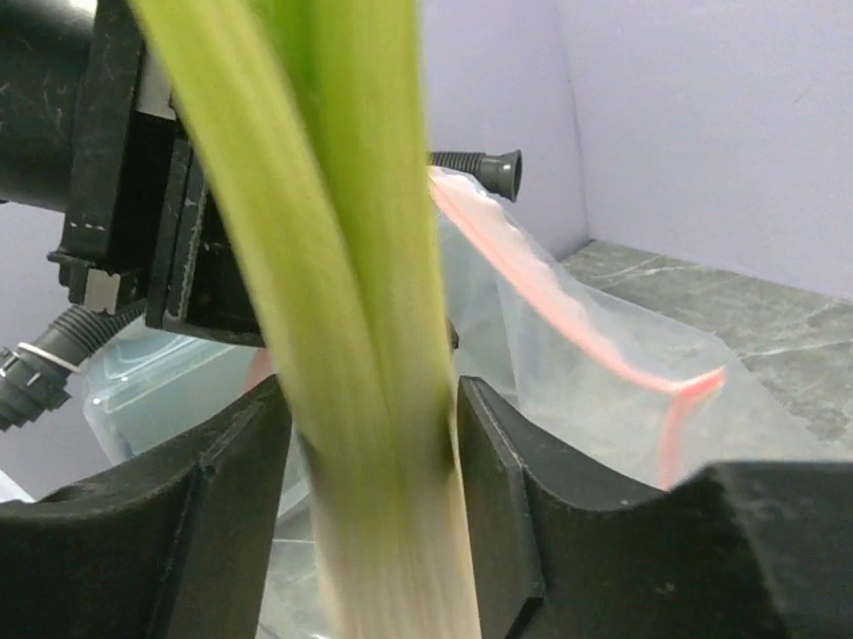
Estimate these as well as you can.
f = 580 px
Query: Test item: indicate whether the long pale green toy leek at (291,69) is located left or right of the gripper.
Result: Left.
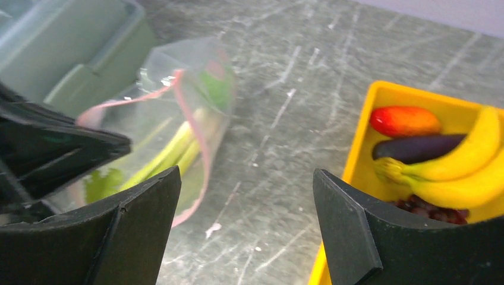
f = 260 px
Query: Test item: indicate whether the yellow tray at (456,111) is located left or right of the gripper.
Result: Right.
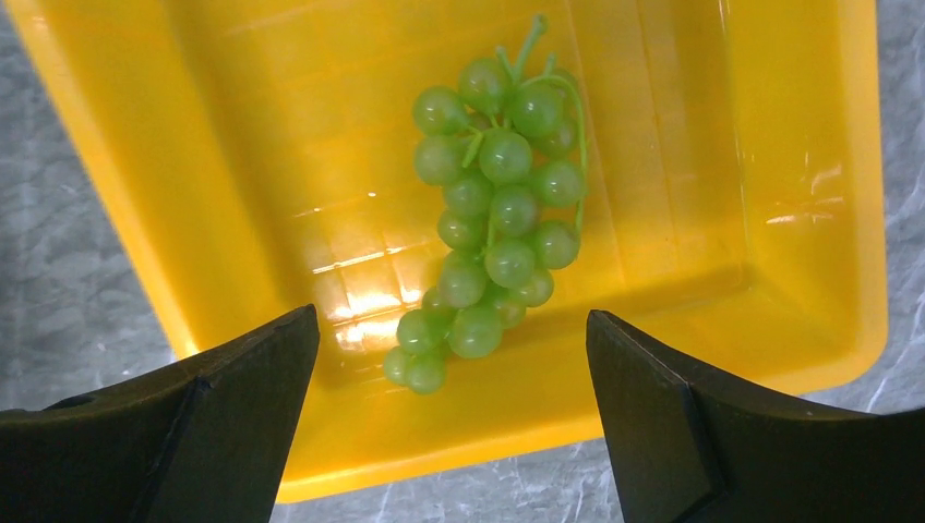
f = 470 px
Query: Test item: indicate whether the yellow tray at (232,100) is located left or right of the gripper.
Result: Left.
